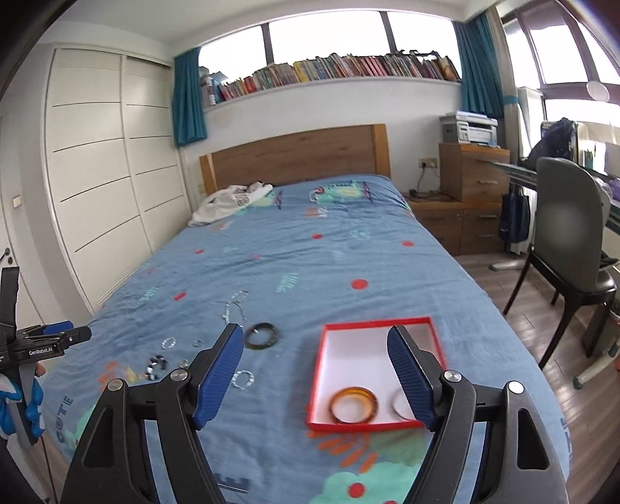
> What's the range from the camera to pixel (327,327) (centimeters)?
45
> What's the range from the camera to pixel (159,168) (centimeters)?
157
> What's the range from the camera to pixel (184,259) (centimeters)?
96
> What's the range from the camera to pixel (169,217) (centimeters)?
173
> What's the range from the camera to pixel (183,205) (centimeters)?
195
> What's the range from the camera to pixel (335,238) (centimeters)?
92
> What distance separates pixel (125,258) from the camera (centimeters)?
122
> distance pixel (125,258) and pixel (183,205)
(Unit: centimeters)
89
